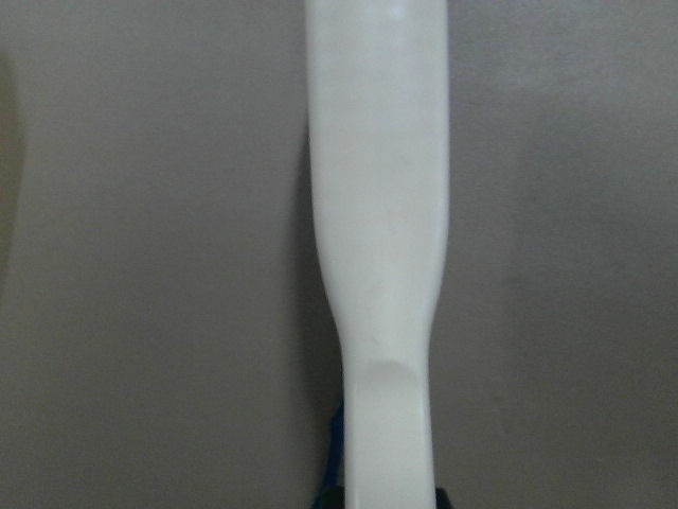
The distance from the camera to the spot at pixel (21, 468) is 281 mm.
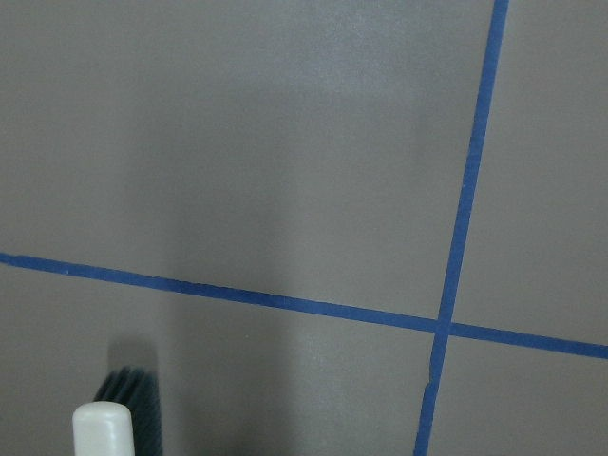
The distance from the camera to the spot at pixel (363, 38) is 311 mm.
